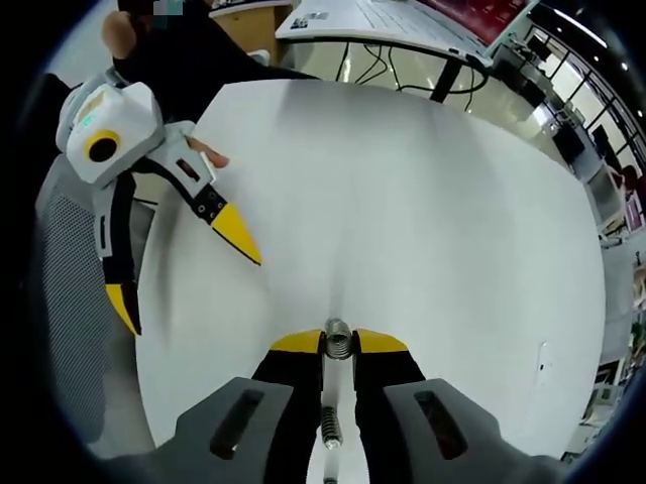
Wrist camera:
- Estimate how far from the lens the spot at (179, 248) is.
- 7.6 inches.
- Please report the distance between the lens and the spring located at (339, 341).
- 4.3 inches.
